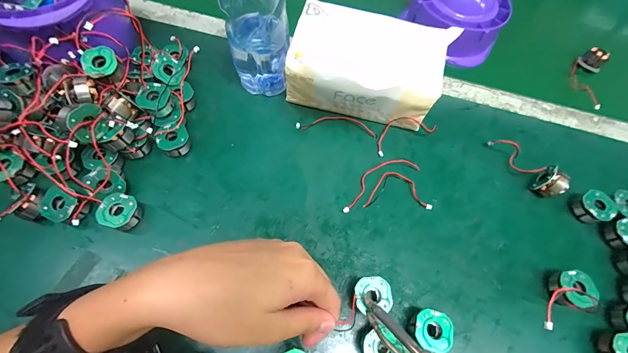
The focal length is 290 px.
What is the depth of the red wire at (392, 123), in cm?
33.4
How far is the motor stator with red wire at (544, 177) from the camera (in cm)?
32.4
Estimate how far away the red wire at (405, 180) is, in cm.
30.3
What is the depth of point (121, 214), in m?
0.26
